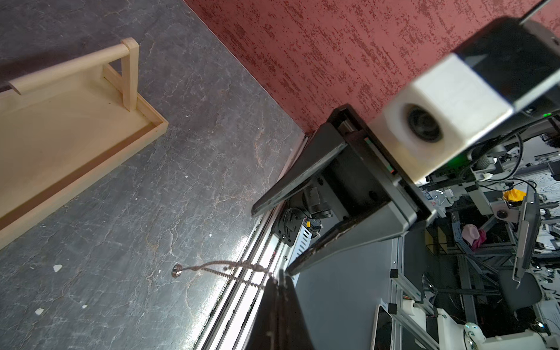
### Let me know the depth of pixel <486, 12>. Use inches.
16.0 in

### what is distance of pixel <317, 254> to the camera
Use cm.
13.5 cm

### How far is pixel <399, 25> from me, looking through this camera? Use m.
0.473 m

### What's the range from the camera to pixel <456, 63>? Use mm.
80 mm

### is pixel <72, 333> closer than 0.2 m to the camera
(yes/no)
no

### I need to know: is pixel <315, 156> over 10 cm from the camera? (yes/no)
yes

